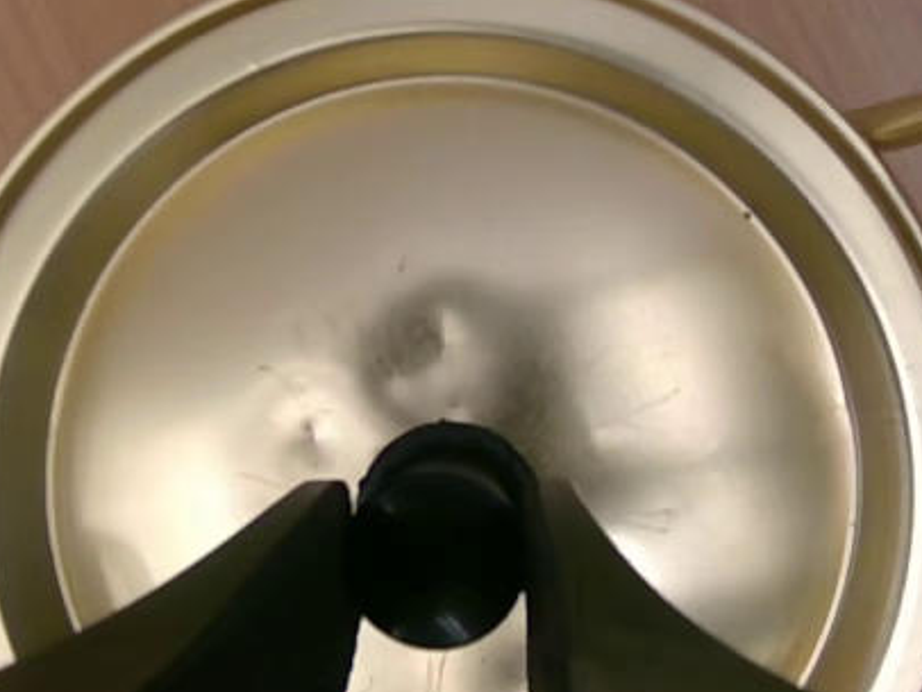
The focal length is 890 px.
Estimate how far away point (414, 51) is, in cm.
13.9
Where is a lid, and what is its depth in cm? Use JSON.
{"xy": [475, 293], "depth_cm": 14.6}
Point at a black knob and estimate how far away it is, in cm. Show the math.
Location: (439, 550)
Endpoints: (433, 650), (447, 421)
Apparent size = sqrt((447 - 433)^2 + (650 - 421)^2) = 229 px
Real size: about 3.1 cm
Depth = focal length * real size / apparent size = 890 * 3.1 / 229 = 12.0 cm
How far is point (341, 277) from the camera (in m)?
0.148
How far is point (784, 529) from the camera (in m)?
0.145
